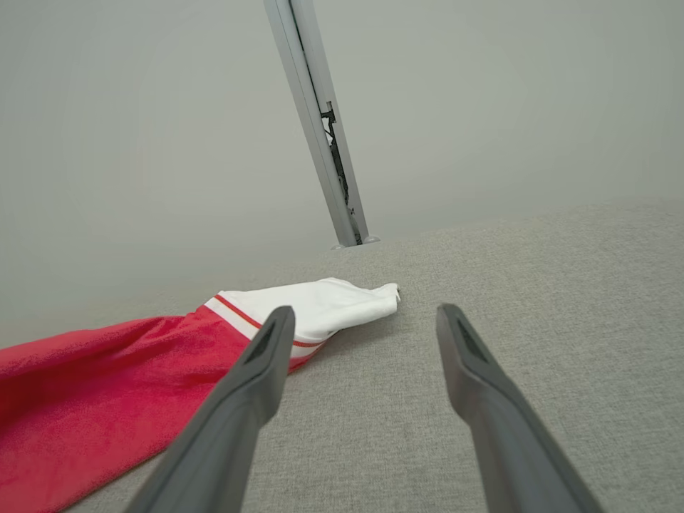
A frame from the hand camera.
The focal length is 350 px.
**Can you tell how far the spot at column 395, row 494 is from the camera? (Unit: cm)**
15.9

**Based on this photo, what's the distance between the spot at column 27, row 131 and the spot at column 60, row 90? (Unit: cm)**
11.4

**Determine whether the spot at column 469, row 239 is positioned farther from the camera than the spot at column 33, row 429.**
yep

